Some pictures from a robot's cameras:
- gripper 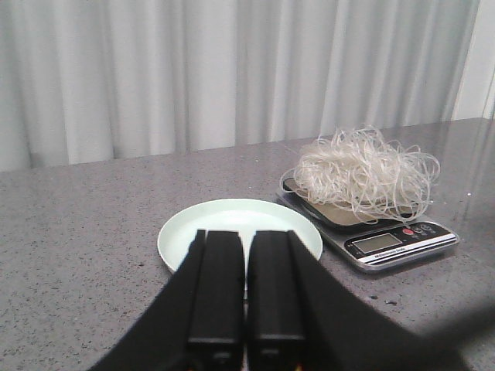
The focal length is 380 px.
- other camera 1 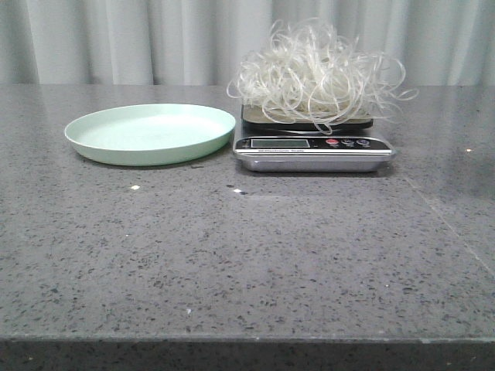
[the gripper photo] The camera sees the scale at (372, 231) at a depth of 45 cm.
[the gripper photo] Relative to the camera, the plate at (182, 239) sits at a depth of 45 cm.
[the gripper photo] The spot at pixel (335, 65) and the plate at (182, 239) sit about 57 cm from each other.
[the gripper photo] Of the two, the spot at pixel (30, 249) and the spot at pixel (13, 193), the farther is the spot at pixel (13, 193).
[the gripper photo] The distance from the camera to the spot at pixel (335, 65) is 85 cm.
